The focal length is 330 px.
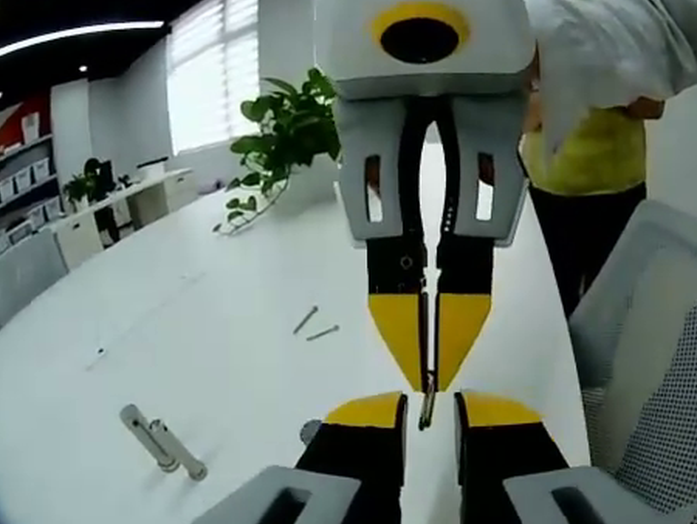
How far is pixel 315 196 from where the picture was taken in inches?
33.69

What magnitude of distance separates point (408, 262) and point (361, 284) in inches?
12.52

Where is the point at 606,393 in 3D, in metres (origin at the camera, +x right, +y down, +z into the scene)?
(0.214, 0.120, 0.200)

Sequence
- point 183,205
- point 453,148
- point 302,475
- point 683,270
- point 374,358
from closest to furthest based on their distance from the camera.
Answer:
point 302,475 → point 453,148 → point 683,270 → point 374,358 → point 183,205

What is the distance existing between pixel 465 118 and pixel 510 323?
0.877ft

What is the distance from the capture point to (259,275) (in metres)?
0.521

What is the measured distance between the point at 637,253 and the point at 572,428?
0.557ft

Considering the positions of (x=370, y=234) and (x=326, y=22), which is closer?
(x=326, y=22)

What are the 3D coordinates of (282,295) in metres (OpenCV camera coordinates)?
(-0.093, 0.046, 0.449)

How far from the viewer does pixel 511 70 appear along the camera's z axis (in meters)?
0.084

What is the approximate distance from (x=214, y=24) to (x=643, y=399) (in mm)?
4124

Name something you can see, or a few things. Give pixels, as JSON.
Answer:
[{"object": "thin cotter pin", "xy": [428, 406]}]

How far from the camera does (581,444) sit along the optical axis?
16.6 cm

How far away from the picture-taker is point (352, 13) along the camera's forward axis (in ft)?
0.228

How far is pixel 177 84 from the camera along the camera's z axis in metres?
3.262

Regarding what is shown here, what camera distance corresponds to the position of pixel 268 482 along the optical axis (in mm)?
63

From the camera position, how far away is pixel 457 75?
0.301ft

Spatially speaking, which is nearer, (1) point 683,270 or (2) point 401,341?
(2) point 401,341
